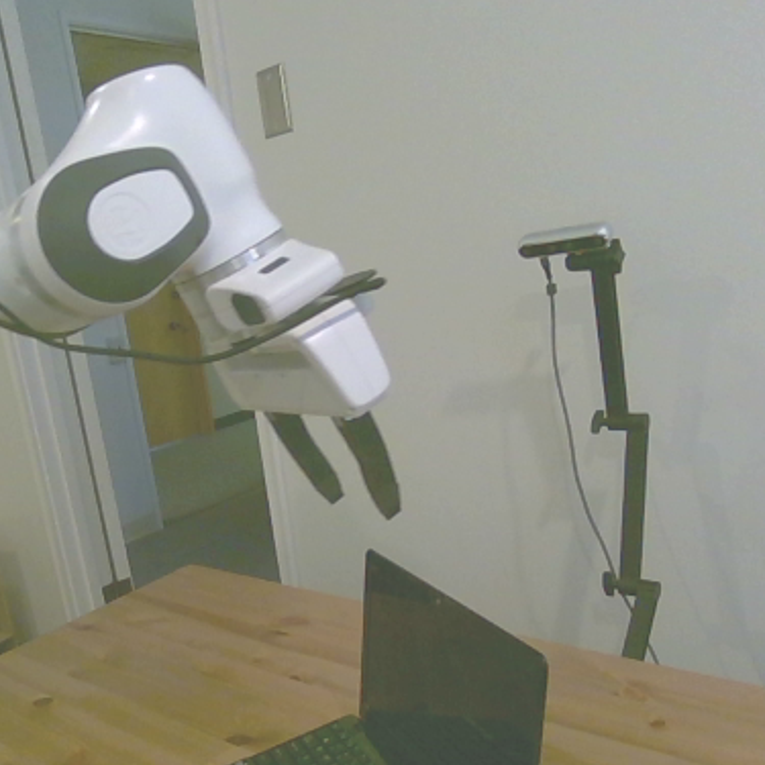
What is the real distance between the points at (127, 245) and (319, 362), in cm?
13.7
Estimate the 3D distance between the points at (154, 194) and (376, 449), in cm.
23.4
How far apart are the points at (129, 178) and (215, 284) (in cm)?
9.5
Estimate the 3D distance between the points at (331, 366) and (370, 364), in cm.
2.9
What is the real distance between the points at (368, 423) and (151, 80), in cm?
26.4
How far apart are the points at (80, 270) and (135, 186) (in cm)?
6.0
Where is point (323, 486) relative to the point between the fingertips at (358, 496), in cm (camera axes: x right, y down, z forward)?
-2.8, -0.8, 2.9
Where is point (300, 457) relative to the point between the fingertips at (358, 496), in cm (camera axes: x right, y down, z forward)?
-4.7, -3.2, 1.6
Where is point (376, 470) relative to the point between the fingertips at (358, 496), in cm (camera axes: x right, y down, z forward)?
1.0, -2.1, -5.8
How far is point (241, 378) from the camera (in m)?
0.65
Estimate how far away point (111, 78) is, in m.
0.51
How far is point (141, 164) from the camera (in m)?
0.48
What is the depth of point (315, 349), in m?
0.52
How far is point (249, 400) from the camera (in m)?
0.67
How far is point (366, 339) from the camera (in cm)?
53.1
